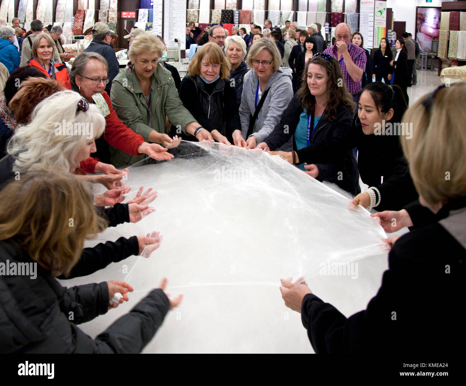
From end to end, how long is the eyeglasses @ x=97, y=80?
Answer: 17 cm.
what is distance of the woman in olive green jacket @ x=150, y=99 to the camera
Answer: 404 cm.
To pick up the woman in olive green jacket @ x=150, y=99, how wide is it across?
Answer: 40 cm.
